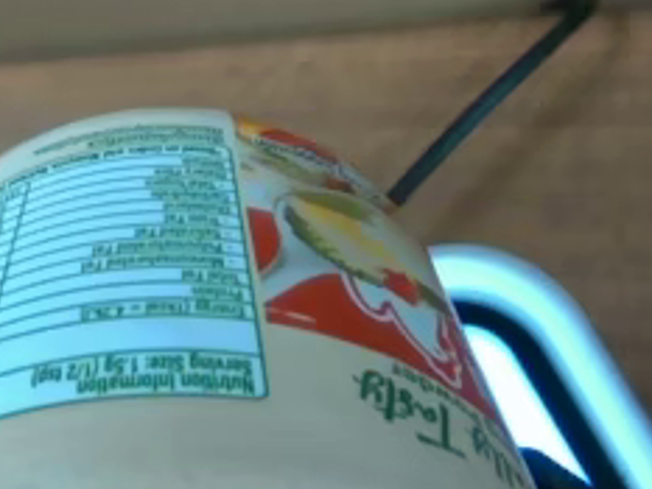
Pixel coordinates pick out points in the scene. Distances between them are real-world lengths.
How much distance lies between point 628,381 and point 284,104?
12.2 centimetres

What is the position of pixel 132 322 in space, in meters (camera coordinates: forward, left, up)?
(0.072, 0.016, -0.006)

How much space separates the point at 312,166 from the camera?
96mm

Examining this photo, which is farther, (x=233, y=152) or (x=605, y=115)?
(x=605, y=115)

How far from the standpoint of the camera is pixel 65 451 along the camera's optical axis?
0.205 feet

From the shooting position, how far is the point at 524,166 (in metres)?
0.264

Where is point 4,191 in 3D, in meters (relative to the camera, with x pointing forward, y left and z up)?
(0.089, 0.033, 0.005)

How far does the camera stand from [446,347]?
0.278ft

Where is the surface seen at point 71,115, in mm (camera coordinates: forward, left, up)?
(292, 85, 43)

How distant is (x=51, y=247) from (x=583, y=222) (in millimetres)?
198

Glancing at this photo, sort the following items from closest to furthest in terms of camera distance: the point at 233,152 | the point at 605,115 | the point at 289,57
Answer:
the point at 233,152, the point at 605,115, the point at 289,57

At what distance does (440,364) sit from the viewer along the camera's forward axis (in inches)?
3.19

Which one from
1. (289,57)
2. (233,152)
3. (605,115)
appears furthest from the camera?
(289,57)

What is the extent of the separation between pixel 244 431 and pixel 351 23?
9.31 inches

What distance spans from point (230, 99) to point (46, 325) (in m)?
0.220

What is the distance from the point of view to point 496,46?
0.280 metres

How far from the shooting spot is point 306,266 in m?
0.081

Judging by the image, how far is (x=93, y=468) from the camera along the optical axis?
0.061m

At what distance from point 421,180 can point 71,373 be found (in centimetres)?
20.0

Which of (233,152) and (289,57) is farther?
(289,57)

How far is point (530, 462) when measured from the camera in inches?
3.65
